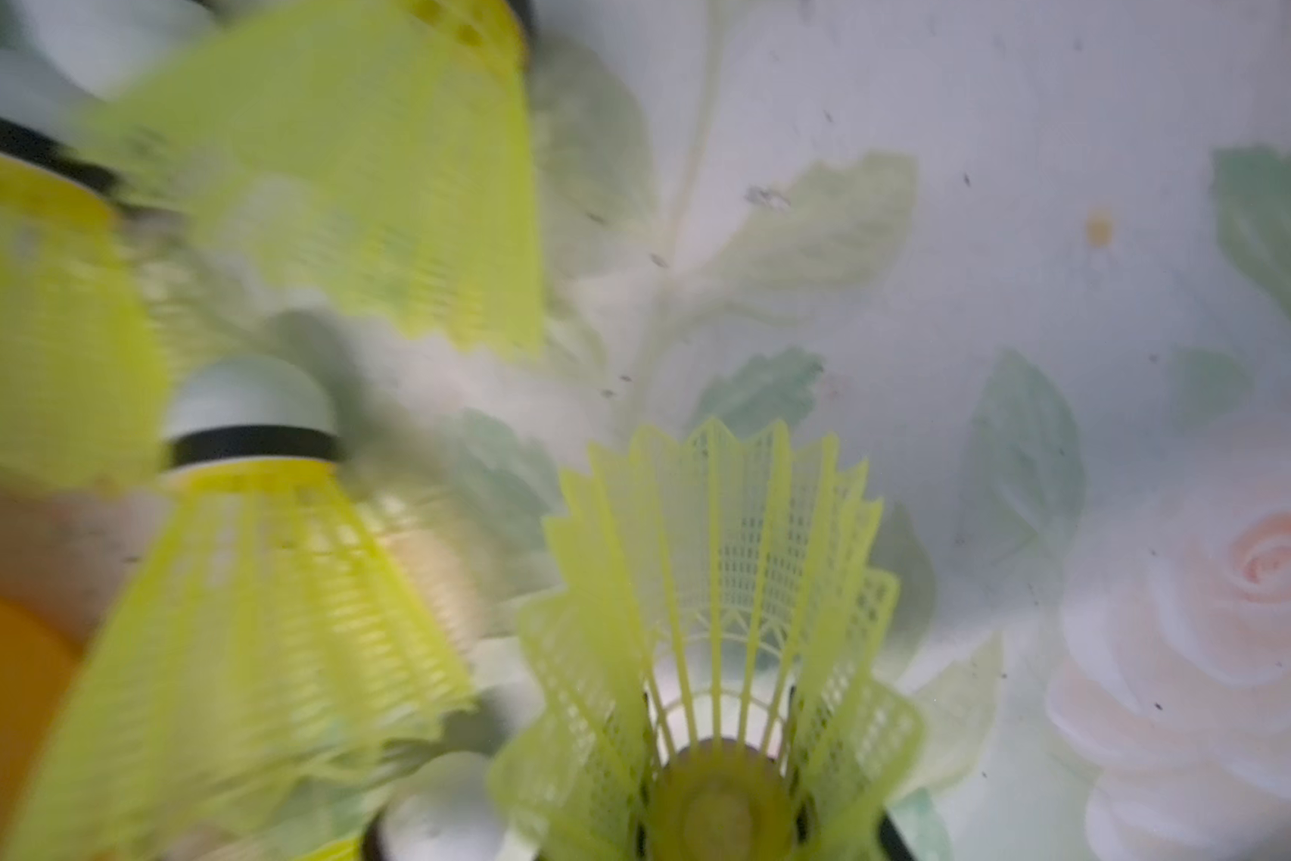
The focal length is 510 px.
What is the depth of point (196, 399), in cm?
9.7
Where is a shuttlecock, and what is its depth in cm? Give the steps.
Position in the image: (208, 701)
Opposite edges: (119, 601), (443, 724)
Apparent size = √((443 - 119)² + (724 - 601)²) = 347 px
Real size ≈ 7.9 cm
Depth = focal length × real size / apparent size = 510 × 7.9 / 347 = 11.6 cm
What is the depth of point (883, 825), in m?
0.063
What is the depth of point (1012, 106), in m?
0.119
